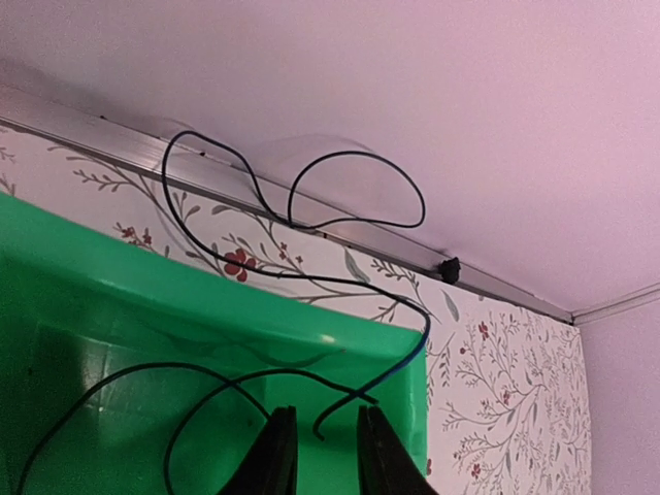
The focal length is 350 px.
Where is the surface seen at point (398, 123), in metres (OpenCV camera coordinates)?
(0.037, -0.061, 0.171)

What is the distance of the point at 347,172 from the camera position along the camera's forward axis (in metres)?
0.211

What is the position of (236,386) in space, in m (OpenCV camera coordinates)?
(-0.035, 0.055, 0.125)

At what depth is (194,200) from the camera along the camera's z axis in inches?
6.18

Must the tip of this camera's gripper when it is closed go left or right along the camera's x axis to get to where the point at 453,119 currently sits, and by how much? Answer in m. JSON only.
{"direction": "right", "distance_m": 0.065}

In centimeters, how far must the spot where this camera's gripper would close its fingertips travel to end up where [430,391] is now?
15.2

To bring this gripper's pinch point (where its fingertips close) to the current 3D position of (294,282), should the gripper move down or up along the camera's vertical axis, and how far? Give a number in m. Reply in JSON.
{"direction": "up", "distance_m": 0.032}

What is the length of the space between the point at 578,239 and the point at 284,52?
0.330 m

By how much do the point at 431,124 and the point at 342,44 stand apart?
0.220ft

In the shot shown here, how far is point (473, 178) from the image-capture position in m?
0.214

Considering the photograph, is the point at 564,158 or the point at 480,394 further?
the point at 480,394

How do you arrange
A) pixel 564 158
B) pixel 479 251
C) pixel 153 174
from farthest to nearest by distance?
pixel 479 251, pixel 564 158, pixel 153 174

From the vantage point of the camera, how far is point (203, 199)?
161mm

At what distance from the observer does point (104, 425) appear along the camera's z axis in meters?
0.092

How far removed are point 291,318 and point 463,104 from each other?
0.139 metres

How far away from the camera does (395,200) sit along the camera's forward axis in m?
0.240

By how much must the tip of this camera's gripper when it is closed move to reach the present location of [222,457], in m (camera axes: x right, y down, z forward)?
(-0.040, 0.030, 0.019)

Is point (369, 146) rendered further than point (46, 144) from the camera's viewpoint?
Yes

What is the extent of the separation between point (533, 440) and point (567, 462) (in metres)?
0.178

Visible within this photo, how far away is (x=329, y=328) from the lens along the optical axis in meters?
0.083

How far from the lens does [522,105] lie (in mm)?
153

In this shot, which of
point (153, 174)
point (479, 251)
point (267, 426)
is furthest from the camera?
point (479, 251)

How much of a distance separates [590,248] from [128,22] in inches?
17.36

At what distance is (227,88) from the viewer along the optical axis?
0.487 ft

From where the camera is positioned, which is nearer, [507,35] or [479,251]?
[507,35]

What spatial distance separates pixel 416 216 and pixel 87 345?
227 millimetres

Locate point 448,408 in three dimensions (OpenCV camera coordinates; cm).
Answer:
(8.8, 12.0, 22.5)
